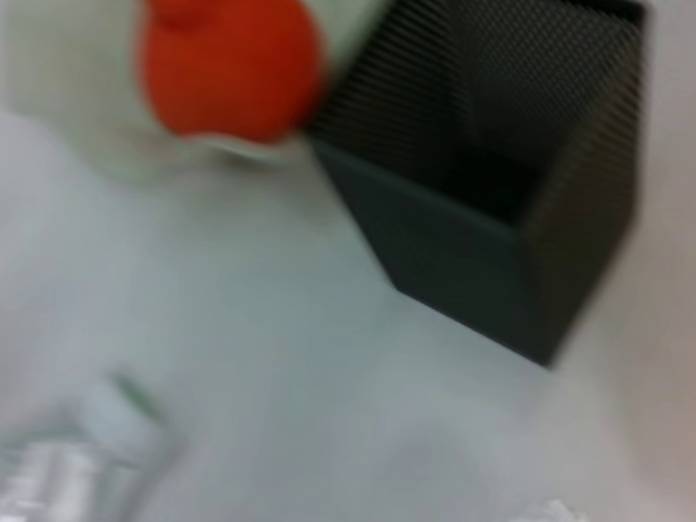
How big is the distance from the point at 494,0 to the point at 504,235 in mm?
78

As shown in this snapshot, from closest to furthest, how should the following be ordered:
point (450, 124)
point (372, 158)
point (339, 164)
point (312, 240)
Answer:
1. point (339, 164)
2. point (372, 158)
3. point (450, 124)
4. point (312, 240)

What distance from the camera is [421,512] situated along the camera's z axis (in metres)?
0.267

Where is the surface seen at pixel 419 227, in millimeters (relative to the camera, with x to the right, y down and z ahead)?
(21, -10, 219)

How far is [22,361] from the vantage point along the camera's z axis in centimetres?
34.5

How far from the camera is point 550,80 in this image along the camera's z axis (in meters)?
0.242

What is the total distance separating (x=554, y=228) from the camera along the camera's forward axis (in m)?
0.205

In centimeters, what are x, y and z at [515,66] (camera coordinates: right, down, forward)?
(5.4, -6.3, 24.7)

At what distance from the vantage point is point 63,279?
1.172 feet

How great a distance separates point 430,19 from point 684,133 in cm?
12.4

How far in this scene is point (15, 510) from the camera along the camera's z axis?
0.315 meters

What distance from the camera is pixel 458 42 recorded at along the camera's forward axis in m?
0.250

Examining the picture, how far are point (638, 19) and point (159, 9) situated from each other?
19.2 centimetres

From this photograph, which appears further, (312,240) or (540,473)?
(312,240)

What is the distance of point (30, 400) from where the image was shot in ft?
1.099

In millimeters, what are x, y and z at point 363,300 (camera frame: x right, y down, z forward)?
(6, 16, 307)

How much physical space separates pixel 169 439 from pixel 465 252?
15.8cm

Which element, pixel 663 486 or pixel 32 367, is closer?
pixel 663 486

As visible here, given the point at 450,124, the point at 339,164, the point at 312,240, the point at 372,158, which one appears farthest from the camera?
the point at 312,240

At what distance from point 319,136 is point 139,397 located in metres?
0.159

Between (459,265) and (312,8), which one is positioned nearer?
(459,265)

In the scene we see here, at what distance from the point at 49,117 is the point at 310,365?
164mm

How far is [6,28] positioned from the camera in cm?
36.0
